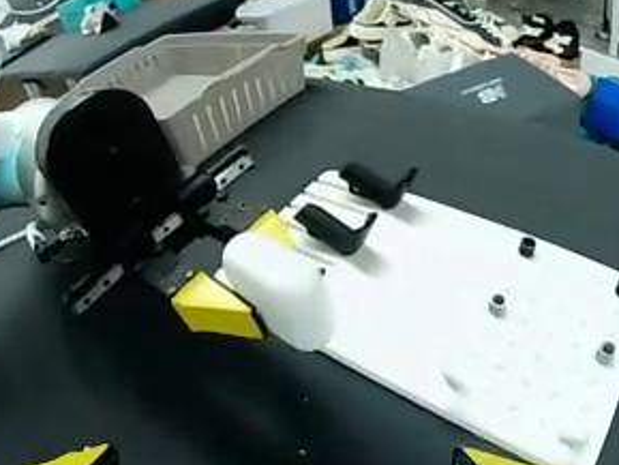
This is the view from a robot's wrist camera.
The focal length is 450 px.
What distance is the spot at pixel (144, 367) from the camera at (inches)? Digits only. 12.2
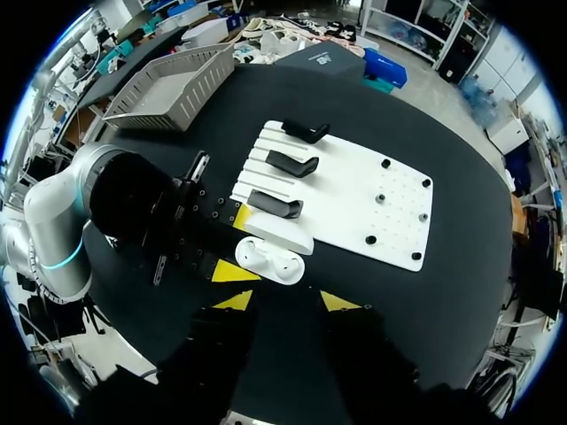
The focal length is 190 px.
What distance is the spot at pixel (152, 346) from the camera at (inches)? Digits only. 8.8
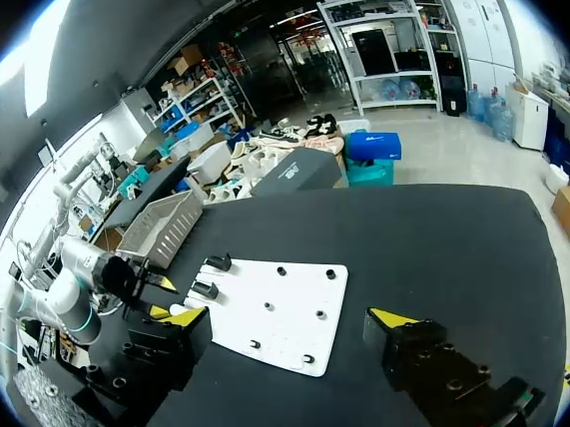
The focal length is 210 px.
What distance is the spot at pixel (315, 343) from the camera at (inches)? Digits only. 8.7
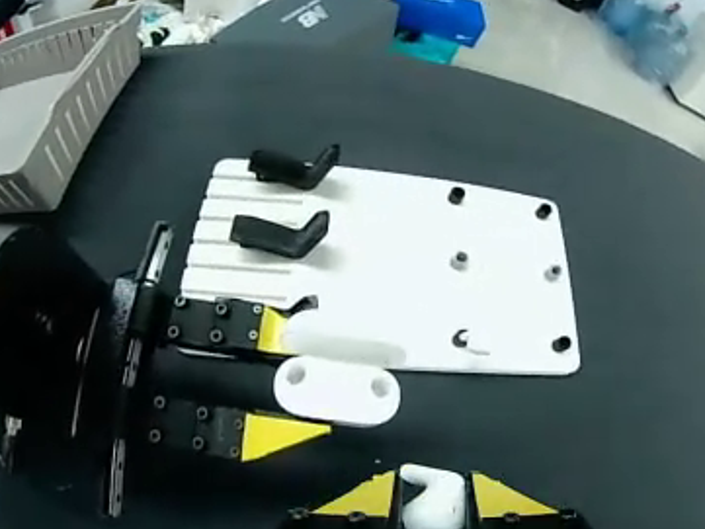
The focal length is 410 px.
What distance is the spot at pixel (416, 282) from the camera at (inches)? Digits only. 11.6
